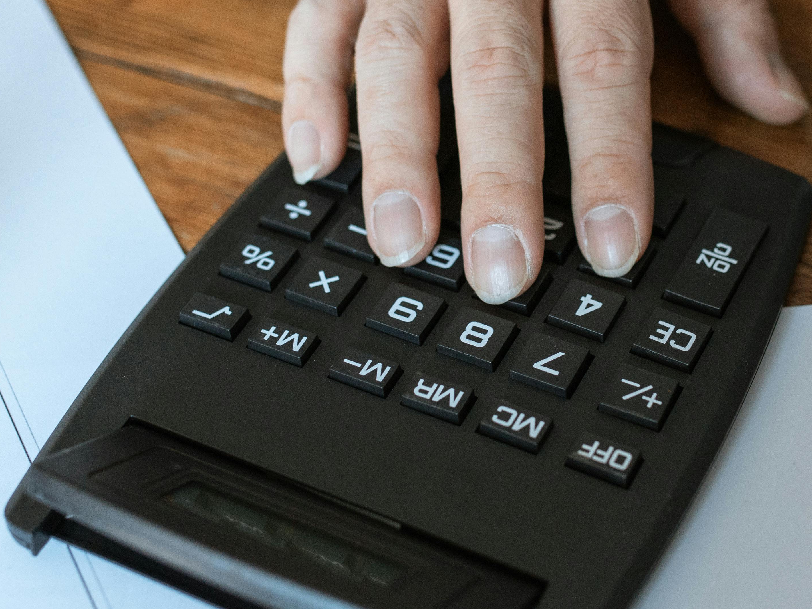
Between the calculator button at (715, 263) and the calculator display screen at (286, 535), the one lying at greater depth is the calculator button.
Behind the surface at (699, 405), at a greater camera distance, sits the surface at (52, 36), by 10.0 cm.
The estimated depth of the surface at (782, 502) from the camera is 28.9 cm.
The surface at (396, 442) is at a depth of 28.8 cm.
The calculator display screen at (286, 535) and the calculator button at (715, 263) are 10.8 cm apart.
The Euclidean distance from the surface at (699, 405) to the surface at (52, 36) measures 20.5 cm.
